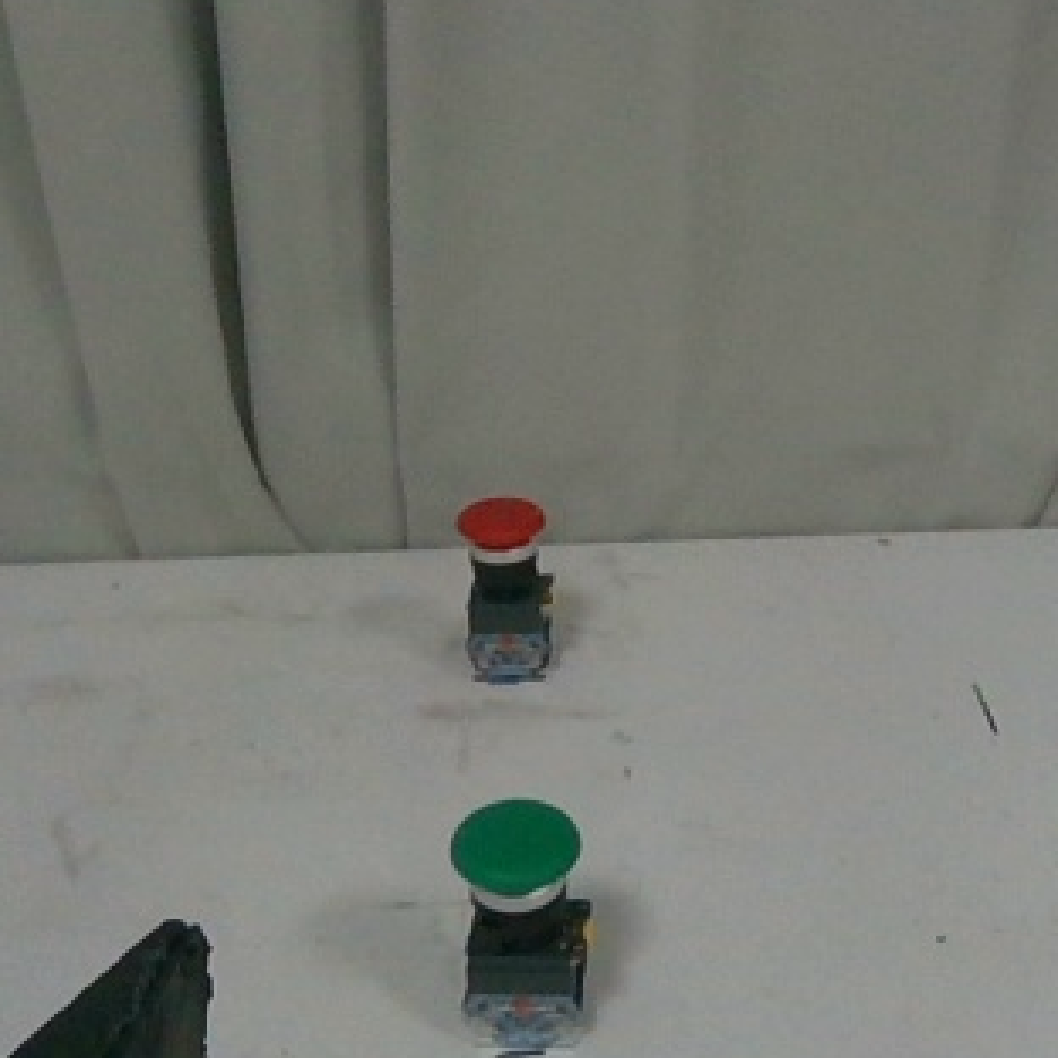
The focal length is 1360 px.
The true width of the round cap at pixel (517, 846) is 3.7 cm.
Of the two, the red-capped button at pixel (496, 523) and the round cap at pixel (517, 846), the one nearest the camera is the round cap.
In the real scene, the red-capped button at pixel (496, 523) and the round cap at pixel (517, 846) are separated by 21.6 cm, point to point.
